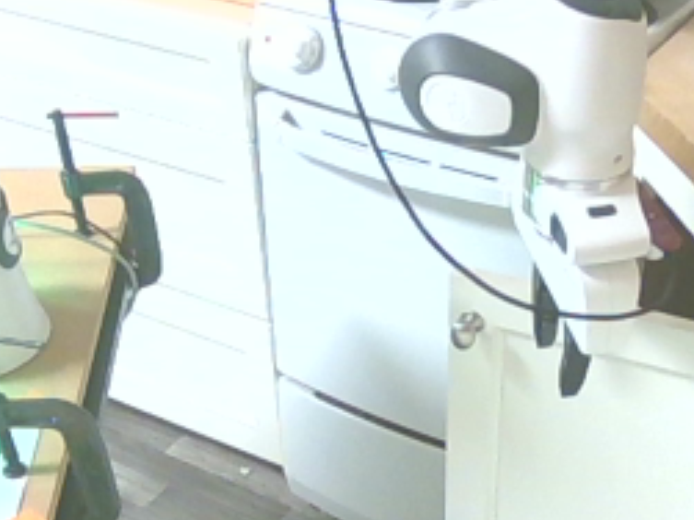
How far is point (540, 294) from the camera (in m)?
0.961
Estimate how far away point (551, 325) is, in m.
0.989
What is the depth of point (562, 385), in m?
0.933
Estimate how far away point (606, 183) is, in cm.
80.5
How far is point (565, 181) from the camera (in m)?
0.801
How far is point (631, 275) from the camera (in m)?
0.807
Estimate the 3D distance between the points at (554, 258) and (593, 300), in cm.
8.6
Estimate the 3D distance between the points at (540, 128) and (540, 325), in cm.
24.4
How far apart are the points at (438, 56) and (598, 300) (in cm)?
20.9
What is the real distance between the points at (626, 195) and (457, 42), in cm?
16.8
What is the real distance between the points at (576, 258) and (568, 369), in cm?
14.7
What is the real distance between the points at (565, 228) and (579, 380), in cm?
17.6
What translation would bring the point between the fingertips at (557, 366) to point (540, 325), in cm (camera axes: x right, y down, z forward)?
-1.4, -3.8, 0.9
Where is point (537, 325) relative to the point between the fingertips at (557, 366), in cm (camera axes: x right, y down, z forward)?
-1.7, -3.8, 0.8
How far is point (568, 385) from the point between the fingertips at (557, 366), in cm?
4.9
